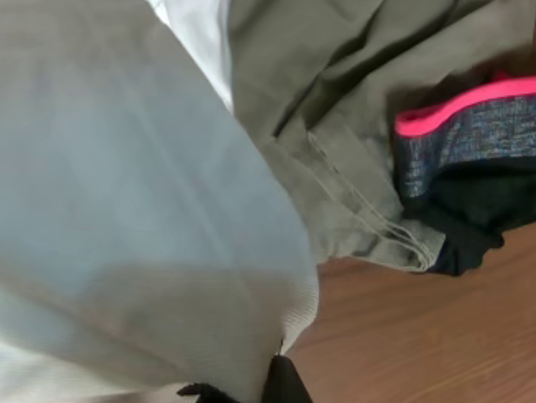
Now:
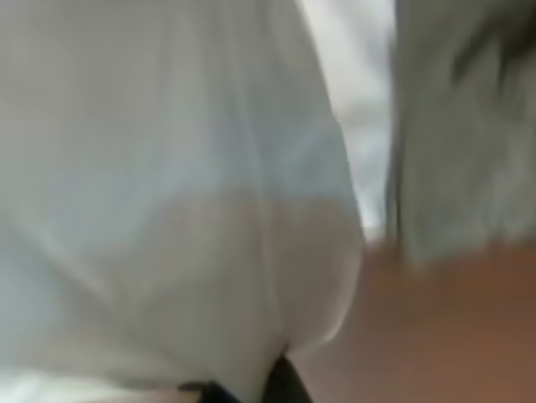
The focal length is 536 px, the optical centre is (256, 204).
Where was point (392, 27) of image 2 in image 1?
[232, 105]
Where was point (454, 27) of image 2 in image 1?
[274, 104]
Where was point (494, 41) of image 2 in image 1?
[301, 113]
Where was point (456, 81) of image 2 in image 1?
[279, 141]
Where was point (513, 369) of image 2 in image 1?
[375, 374]
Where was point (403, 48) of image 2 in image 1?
[241, 120]
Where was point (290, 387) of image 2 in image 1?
on the gripper
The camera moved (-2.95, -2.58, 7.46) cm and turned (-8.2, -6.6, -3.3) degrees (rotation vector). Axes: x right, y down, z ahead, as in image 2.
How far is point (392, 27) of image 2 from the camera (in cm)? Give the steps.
Same point in image 1: (232, 105)
Lens distortion: small
With the camera's turn undone = (232, 105) rotated by (8.2, 6.6, 3.3) degrees = (302, 23)
Disparity in x = 302 - 392 = -90 px
Pixels from centre = 302 - 256 = 46 px
Depth = (focal length * move right - pixels from centre * move ahead) / disparity = (536 * (-2.95) - 46 * 7.46) / (-90) = (-1581.2 - 343.16) / (-90) = -1924.36 / (-90) = 21.4 cm
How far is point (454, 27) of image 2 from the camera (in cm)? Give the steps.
Same point in image 1: (274, 104)
Lens distortion: small
With the camera's turn undone = (274, 104) rotated by (8.2, 6.6, 3.3) degrees = (347, 23)
Disparity in x = 347 - 454 = -107 px
Pixels from centre = 347 - 256 = 91 px
Depth = (focal length * move right - pixels from centre * move ahead) / disparity = (536 * (-2.95) - 91 * 7.46) / (-107) = (-1581.2 - 678.86) / (-107) = -2260.06 / (-107) = 21.1 cm
